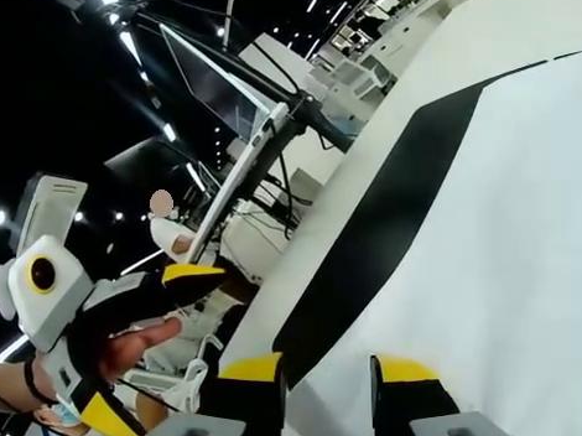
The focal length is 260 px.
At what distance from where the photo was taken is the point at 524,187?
0.089m

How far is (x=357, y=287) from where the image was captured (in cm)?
17.4

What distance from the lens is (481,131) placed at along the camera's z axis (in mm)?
145

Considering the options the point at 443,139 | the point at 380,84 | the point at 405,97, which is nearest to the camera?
the point at 443,139

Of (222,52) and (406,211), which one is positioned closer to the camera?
(406,211)

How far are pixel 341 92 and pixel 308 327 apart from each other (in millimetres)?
3442

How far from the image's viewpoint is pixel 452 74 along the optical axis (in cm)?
25.0

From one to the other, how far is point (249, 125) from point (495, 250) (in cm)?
45.1

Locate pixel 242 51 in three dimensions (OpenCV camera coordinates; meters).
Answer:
(-0.977, -3.049, 4.029)

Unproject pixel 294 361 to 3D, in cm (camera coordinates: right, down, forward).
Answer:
(0.0, 11.1, 18.3)

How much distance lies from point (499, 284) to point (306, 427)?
0.439 ft

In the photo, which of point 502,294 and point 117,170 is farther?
point 117,170

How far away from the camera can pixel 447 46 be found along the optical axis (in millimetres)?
339

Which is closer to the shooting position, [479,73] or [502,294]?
[502,294]

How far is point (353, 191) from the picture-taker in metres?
0.296

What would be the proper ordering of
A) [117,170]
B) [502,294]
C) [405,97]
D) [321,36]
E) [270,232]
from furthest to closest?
[321,36] → [270,232] → [117,170] → [405,97] → [502,294]

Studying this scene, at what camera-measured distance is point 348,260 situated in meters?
0.209

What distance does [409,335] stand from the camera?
0.106 m

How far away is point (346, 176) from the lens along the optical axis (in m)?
0.359

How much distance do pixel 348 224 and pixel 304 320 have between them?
0.333ft

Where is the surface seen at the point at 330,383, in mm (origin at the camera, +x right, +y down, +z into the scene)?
(21, 97, 130)

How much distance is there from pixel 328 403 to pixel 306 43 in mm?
5771

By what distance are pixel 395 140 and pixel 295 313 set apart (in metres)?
0.222
